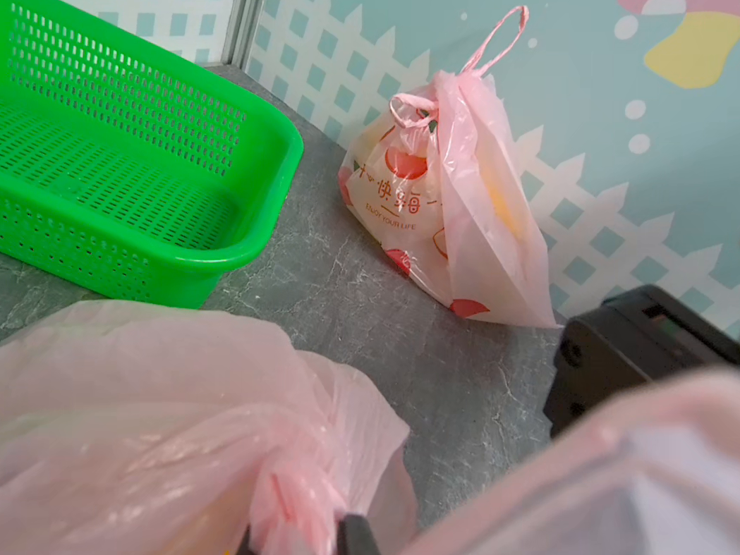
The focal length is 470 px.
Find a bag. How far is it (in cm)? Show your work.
Pixel: (432, 188)
Opposite edges: (339, 183), (517, 168)
Size in the image = √((517 − 339)² + (183 − 168)²) = 179 px
True size ≈ 19.5 cm
Depth = focal length × true size ÷ size in the image = 470 × 19.5 ÷ 179 = 51.2 cm
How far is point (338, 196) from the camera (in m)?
0.620
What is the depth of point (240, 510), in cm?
13.2
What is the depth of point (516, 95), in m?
0.616
